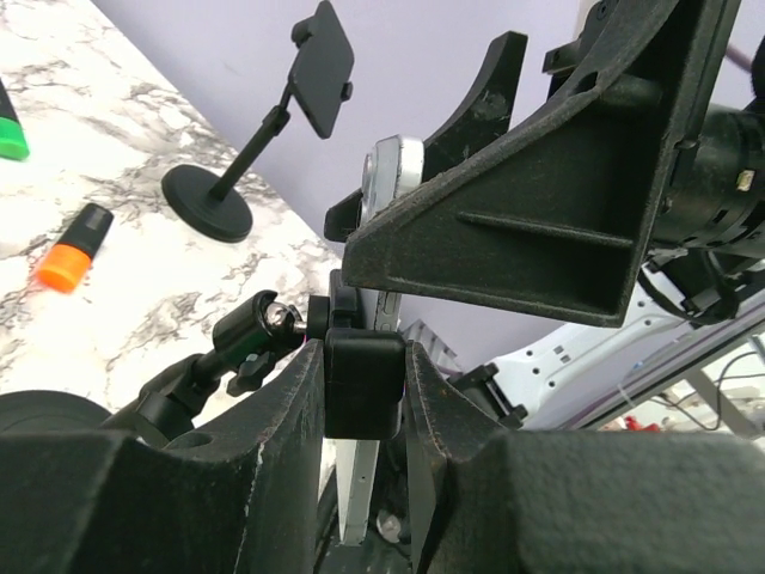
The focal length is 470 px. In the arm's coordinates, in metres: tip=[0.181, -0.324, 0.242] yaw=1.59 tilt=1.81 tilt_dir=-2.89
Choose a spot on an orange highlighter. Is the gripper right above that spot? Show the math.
Orange highlighter: pixel (67, 262)
Going straight down, the gripper lands at: (365, 352)
Gap right in the image ≈ -0.121 m
Gap up in the image ≈ 0.194 m
Image right, in the arm's axes = (cos(yaw), sin(yaw)) = (cos(1.59), sin(1.59)) = (-0.019, 1.000)
Image up, in the arm's axes = (-sin(yaw), cos(yaw)) = (-1.000, -0.019)
Move = gap right × image right + gap up × image up = -0.121 × (-0.019, 1.000) + 0.194 × (-1.000, -0.019) = (-0.192, -0.125) m
Goal = tip + move = (0.181, -0.324) + (-0.192, -0.125) = (-0.011, -0.449) m
Distance to move = √((-0.192)² + (-0.125)²) = 0.229 m
Lined up (within 0.02 m)? 0.229 ≥ 0.02, so no
